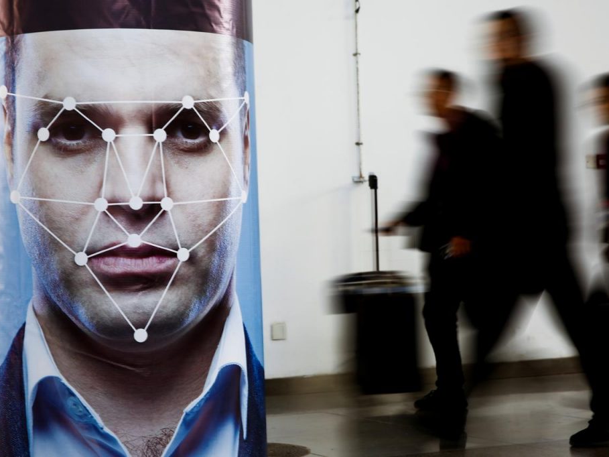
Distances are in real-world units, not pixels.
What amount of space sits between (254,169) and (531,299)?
1990 mm

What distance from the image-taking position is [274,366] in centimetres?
807

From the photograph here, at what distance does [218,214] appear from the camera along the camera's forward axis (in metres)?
3.64

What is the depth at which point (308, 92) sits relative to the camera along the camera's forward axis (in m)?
8.20

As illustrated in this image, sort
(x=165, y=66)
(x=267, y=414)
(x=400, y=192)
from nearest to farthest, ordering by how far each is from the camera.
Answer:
(x=165, y=66) < (x=267, y=414) < (x=400, y=192)

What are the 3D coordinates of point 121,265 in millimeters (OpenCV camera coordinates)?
(-594, 121, 3487)

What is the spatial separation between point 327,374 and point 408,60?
2573 millimetres

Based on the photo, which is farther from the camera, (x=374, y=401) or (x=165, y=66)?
(x=374, y=401)

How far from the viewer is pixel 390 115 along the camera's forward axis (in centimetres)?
856

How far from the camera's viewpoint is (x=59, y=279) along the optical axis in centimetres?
350

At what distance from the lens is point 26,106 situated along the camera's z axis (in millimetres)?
3492

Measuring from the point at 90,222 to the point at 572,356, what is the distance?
654 centimetres

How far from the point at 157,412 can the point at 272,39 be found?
4.95m

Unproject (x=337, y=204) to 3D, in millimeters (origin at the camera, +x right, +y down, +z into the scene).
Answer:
(253, -188, 8284)

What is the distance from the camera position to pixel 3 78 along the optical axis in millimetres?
3521

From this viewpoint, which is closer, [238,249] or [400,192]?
[238,249]

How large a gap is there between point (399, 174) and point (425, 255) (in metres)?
2.74

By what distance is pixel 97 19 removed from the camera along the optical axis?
3.43 meters

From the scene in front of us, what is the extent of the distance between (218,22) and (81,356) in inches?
47.5

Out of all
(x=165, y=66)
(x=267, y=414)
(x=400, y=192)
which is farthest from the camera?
(x=400, y=192)

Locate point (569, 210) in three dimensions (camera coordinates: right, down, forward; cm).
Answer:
(126, -9, 510)

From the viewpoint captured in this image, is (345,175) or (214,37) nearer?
(214,37)

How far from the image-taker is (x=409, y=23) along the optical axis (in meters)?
8.63
